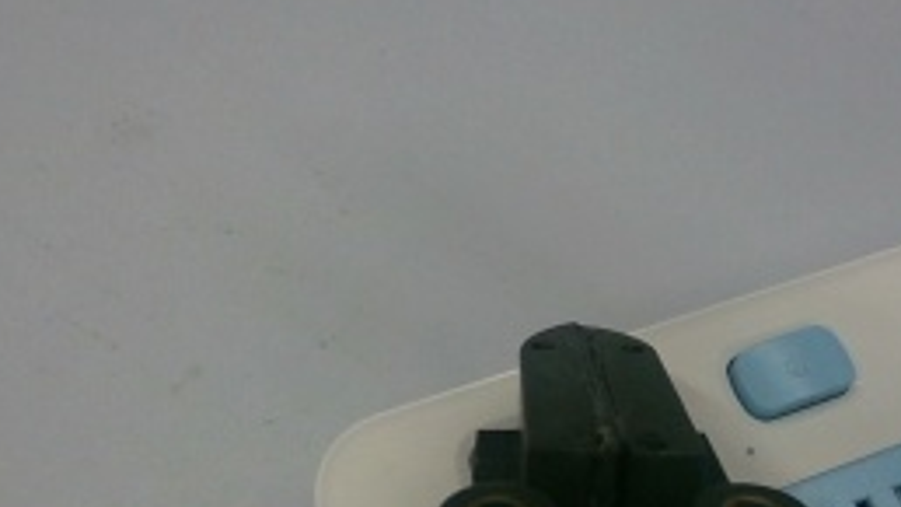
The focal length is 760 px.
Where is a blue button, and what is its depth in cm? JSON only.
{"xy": [790, 372], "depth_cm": 11.5}
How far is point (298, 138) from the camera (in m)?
0.176
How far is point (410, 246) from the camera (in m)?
0.163
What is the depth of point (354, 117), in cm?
17.9
